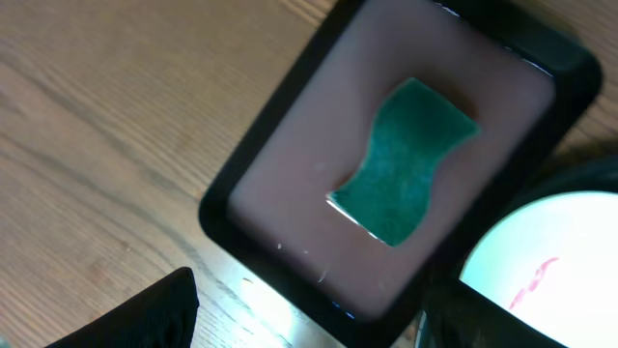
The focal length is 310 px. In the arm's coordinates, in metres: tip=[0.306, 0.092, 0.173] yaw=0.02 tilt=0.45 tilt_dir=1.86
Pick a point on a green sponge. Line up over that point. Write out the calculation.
Green sponge: at (421, 127)
Where the gripper would land: (335, 208)
Error right in the picture ≈ 0.065 m
Error up in the picture ≈ 0.067 m
Picture right, in the arm's axes = (cos(yaw), sin(yaw)) = (cos(0.02), sin(0.02)) = (1.000, 0.020)
Picture up, in the arm's axes = (-sin(yaw), cos(yaw)) = (-0.020, 1.000)
Move = error right * picture right + error up * picture up = 0.065 * (1.000, 0.020) + 0.067 * (-0.020, 1.000) = (0.064, 0.068) m
New position = tip + move = (0.306, 0.092) + (0.064, 0.068) = (0.370, 0.160) m
Length of the move = sqrt(0.064^2 + 0.068^2) = 0.093 m
Lined up before moving (within 0.02 m)? 0.093 >= 0.02, so no
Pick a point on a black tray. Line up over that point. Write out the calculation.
Black tray: at (494, 17)
Where the gripper would land: (335, 208)
Error right in the picture ≈ 0.119 m
Error up in the picture ≈ 0.151 m
Picture right, in the arm's axes = (cos(yaw), sin(yaw)) = (cos(0.02), sin(0.02)) = (1.000, 0.020)
Picture up, in the arm's axes = (-sin(yaw), cos(yaw)) = (-0.020, 1.000)
Move = error right * picture right + error up * picture up = 0.119 * (1.000, 0.020) + 0.151 * (-0.020, 1.000) = (0.116, 0.153) m
New position = tip + move = (0.306, 0.092) + (0.116, 0.153) = (0.422, 0.245) m
Length of the move = sqrt(0.116^2 + 0.153^2) = 0.192 m
Lined up before moving (within 0.02 m)? 0.192 >= 0.02, so no
